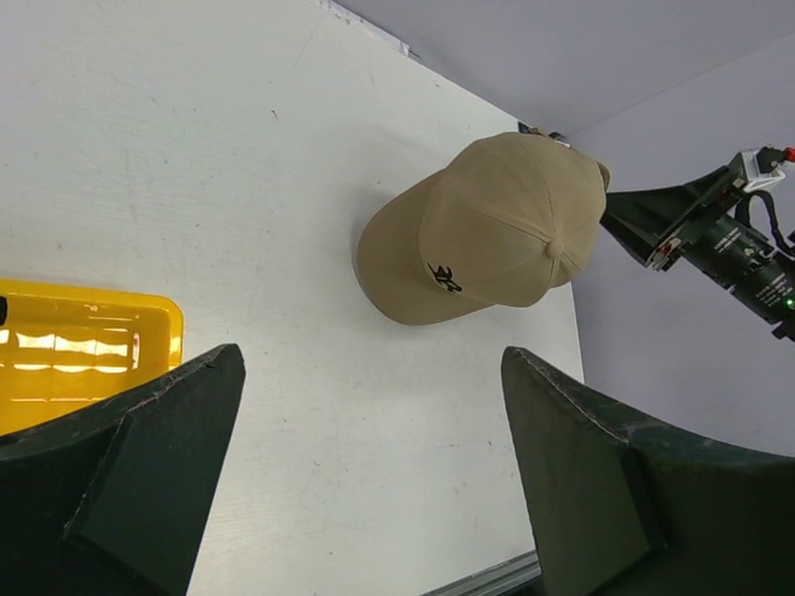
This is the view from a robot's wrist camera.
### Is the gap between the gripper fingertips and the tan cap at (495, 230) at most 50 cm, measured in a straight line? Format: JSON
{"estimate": true}

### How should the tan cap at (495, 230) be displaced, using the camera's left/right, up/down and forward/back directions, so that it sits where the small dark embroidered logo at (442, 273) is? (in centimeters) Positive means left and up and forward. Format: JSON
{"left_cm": 4.0, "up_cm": -3.5, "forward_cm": 5.9}

